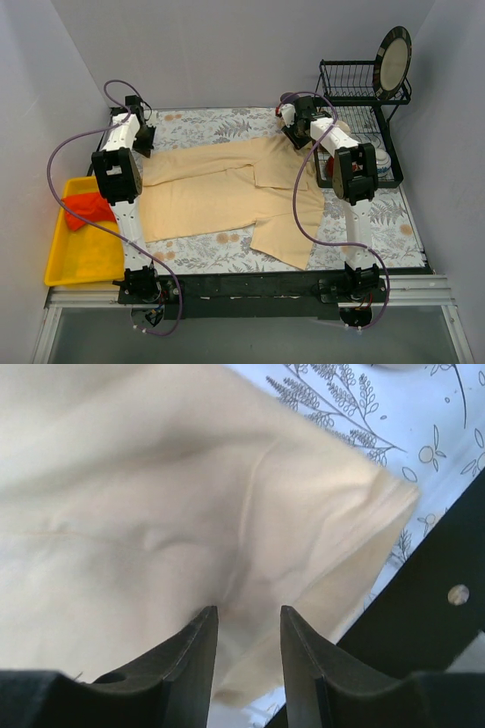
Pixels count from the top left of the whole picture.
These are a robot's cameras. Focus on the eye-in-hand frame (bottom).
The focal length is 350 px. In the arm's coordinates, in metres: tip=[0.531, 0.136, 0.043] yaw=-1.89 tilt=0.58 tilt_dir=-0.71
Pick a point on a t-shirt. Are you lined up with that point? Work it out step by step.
T-shirt: at (103, 486)
Spot straight below the gripper: (241, 600)
Offset right in the image ~ -0.055 m
Offset up in the image ~ 0.052 m
Image right, in the arm's axes = (cos(yaw), sin(yaw)) = (cos(-1.89), sin(-1.89)) = (-0.314, -0.949)
Image up, in the arm's axes = (-sin(yaw), cos(yaw)) = (0.949, -0.314)
Move = offset right * image right + offset up * image up = -0.055 * (-0.314, -0.949) + 0.052 * (0.949, -0.314) = (0.067, 0.036) m
Goal = tip + move = (0.531, 0.136) + (0.067, 0.036) = (0.598, 0.172) m
Length of the move = sqrt(0.067**2 + 0.036**2) = 0.076 m
Lined up (within 0.02 m)? 0.076 >= 0.02, so no
